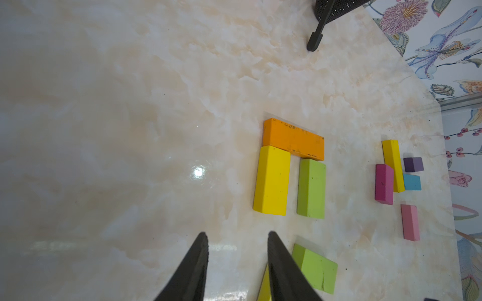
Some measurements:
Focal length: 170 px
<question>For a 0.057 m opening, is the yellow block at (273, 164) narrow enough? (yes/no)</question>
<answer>yes</answer>
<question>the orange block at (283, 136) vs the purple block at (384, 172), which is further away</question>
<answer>Probably the purple block.</answer>
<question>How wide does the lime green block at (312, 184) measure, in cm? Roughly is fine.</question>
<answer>Around 3 cm across.</answer>
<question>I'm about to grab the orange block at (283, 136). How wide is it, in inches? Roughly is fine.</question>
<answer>1 in, roughly.</answer>
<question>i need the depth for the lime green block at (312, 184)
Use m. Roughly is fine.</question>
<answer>Close to 0.19 m.</answer>
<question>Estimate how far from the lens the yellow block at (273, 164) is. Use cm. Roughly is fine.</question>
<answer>Maybe 17 cm.</answer>
